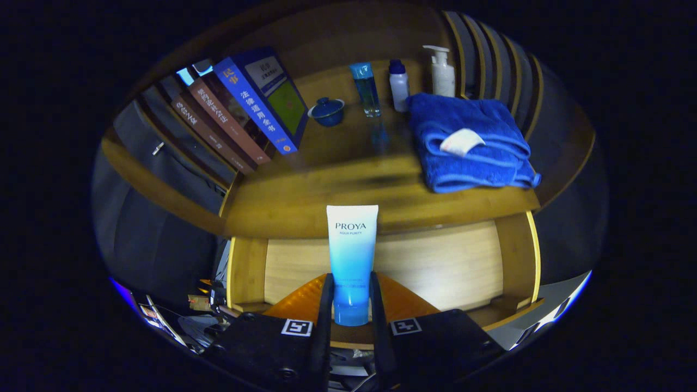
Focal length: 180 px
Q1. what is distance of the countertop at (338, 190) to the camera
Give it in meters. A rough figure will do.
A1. Approximately 0.25 meters.

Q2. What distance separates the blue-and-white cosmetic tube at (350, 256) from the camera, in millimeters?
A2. Maybe 143 millimeters.

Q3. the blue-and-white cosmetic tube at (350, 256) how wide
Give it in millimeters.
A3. 36 millimeters or so.

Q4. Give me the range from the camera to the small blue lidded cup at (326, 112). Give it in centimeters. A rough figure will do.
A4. I'd say 29 centimeters.

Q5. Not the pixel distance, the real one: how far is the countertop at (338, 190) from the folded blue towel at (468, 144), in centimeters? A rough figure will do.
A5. About 18 centimeters.

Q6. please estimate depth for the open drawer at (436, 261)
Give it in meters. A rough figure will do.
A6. Its depth is about 0.25 meters.

